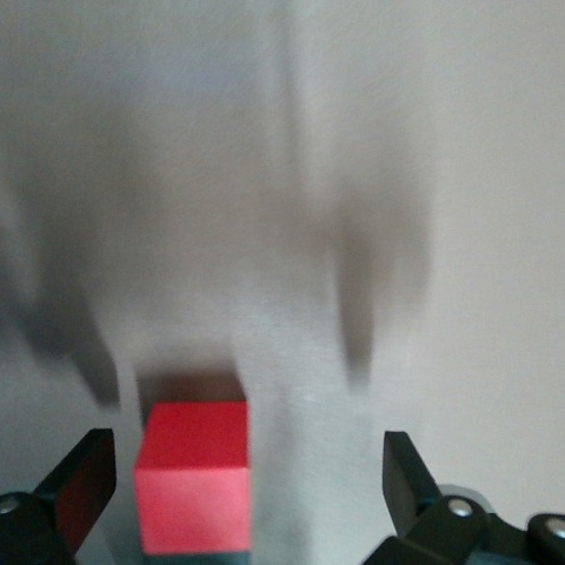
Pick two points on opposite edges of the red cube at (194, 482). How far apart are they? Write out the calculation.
Actual size ≈ 3.4 cm
Opposite edges: (134, 482), (250, 482)
Apparent size = 250 - 134 = 116 px
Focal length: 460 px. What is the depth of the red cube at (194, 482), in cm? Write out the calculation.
Distance = focal length · actual size / apparent size = 460 · 3.4 / 116 = 13.5 cm
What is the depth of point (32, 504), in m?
0.11
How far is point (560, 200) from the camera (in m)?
0.14
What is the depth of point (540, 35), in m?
0.13
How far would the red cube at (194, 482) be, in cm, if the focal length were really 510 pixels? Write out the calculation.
Distance = focal length · actual size / apparent size = 510 · 3.4 / 116 = 14.9 cm
